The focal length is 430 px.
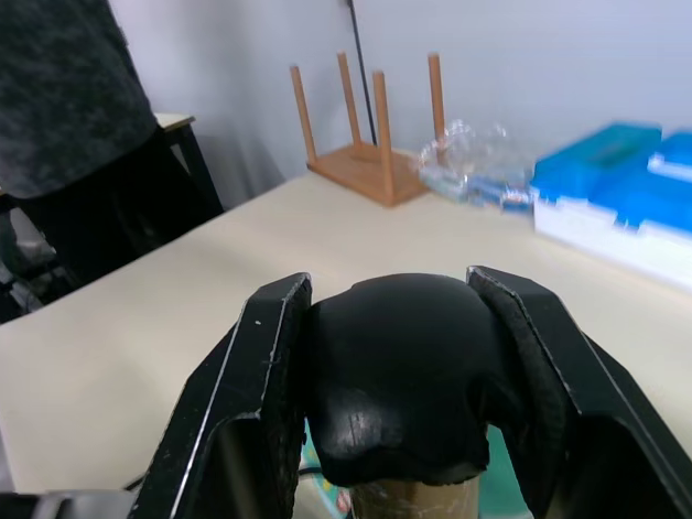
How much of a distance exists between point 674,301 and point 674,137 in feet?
0.729

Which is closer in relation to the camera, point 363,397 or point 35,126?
point 363,397

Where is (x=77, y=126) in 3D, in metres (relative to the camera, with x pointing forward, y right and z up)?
(0.852, -0.536, 0.266)

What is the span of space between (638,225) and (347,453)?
485 millimetres

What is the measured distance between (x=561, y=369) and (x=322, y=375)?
3.7cm

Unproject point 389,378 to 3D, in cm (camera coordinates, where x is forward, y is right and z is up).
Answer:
(6.7, 0.7, -1.8)

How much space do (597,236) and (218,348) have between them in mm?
518

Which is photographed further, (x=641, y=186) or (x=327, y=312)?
(x=641, y=186)

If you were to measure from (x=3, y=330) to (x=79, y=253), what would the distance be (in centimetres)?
31.6

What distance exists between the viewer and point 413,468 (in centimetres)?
6.1

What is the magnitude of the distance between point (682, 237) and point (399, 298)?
453mm

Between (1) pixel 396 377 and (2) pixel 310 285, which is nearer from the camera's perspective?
(1) pixel 396 377

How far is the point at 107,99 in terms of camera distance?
86.9 centimetres

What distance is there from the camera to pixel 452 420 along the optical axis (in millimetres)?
63

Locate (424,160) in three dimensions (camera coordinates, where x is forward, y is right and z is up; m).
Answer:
(0.720, 0.132, 0.166)

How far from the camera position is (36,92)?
31.89 inches

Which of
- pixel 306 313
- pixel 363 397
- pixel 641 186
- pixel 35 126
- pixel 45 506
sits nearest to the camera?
pixel 363 397

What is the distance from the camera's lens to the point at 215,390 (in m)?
0.062

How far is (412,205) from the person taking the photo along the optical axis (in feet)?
2.265

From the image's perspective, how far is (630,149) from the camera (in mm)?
517

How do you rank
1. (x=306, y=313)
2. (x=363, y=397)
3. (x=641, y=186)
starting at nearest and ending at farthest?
(x=363, y=397) < (x=306, y=313) < (x=641, y=186)

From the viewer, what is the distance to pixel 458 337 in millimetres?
71

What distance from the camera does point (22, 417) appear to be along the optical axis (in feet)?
1.526
